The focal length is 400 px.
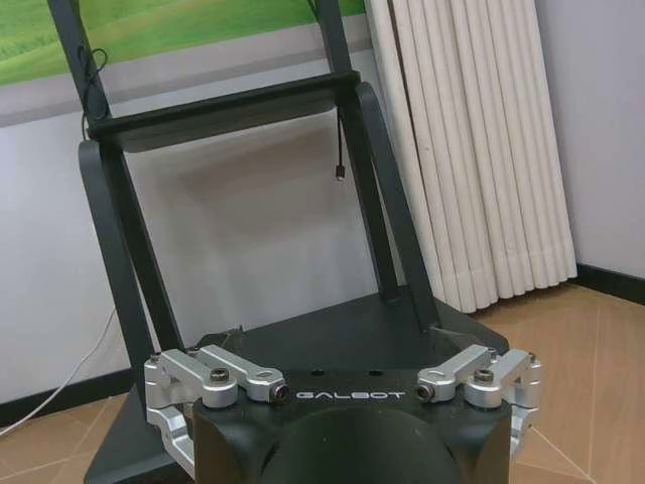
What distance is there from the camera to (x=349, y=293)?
1058 millimetres

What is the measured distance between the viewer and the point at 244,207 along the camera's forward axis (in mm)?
987

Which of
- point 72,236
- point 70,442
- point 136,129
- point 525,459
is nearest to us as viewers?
point 525,459

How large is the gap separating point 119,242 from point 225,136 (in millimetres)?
396

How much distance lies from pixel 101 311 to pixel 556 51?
48.76 inches

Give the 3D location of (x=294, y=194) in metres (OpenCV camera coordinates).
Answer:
(-0.052, -0.126, 1.001)

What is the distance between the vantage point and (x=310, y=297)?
104.6 cm

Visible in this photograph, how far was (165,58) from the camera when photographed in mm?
912

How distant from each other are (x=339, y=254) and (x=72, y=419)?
75.6 centimetres

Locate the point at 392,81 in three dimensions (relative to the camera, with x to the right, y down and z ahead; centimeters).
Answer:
(17.0, -36.0, 86.7)

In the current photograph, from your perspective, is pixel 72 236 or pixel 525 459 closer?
pixel 525 459

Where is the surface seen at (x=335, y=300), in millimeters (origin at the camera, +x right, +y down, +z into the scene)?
(52, 153, 1055)

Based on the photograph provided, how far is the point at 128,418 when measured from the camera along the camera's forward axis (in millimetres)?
698

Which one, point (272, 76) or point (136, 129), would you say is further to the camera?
point (272, 76)

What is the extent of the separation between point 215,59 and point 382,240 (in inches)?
22.89

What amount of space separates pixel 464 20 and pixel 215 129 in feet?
1.951

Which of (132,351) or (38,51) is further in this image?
(38,51)

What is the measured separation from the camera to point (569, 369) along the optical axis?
2.237ft

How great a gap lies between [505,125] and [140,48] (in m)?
0.858

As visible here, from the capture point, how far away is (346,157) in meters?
1.003

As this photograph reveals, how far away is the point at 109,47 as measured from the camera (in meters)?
0.892

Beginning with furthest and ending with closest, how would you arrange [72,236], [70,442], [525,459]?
[72,236]
[70,442]
[525,459]

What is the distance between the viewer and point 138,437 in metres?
0.635
